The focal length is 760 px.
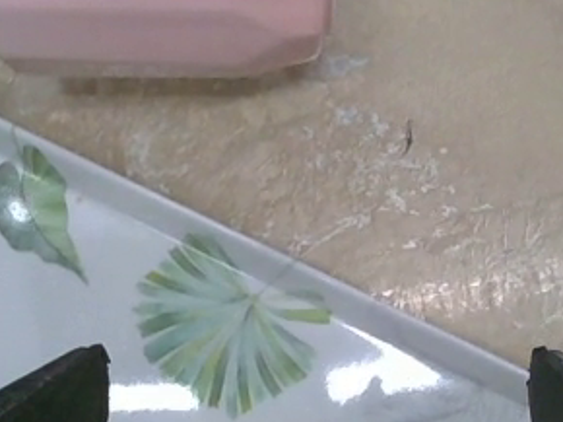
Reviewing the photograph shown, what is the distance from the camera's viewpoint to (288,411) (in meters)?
0.282

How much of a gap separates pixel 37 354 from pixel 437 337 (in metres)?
0.150

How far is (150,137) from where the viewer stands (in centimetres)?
31.0

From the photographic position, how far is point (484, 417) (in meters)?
0.279

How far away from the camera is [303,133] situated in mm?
307

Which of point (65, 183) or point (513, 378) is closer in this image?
point (513, 378)

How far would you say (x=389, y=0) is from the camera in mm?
315

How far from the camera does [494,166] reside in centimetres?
30.1

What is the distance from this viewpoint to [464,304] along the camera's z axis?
0.292 metres

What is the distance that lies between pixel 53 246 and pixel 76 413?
0.575 feet

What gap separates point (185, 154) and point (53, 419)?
0.194 m

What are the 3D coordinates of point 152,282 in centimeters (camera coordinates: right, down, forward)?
(-4.8, 2.8, 29.4)

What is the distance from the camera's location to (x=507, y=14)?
12.27 inches

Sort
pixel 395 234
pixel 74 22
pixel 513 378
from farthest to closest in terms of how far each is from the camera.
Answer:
pixel 395 234
pixel 513 378
pixel 74 22

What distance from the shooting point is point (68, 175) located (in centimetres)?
30.0

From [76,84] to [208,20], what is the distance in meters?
0.087

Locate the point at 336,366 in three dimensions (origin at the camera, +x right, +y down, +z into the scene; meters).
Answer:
(0.021, 0.059, 0.284)

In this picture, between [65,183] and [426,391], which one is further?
[65,183]

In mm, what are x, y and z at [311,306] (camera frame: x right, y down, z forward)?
(12, 36, 289)

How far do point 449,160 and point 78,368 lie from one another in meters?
0.203

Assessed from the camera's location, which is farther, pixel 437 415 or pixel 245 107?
pixel 245 107

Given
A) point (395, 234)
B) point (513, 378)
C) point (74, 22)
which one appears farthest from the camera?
point (395, 234)
